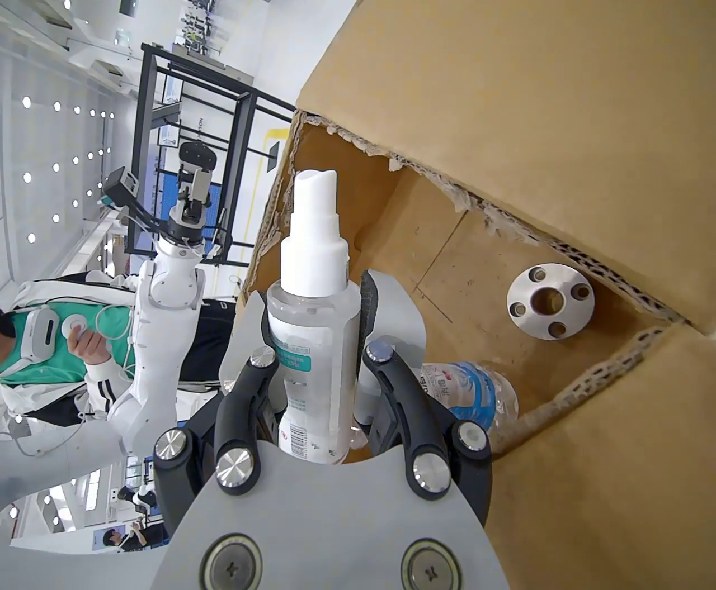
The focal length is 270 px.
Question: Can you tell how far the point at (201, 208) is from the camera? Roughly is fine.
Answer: Approximately 40 centimetres.

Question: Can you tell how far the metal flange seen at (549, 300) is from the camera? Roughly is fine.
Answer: Approximately 20 centimetres.

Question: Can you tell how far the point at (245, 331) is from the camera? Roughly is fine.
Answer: Approximately 10 centimetres.

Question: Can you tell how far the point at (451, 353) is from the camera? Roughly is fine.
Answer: Approximately 28 centimetres.

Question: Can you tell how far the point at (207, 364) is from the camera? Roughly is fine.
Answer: Approximately 92 centimetres.

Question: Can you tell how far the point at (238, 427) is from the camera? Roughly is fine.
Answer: Approximately 7 centimetres.

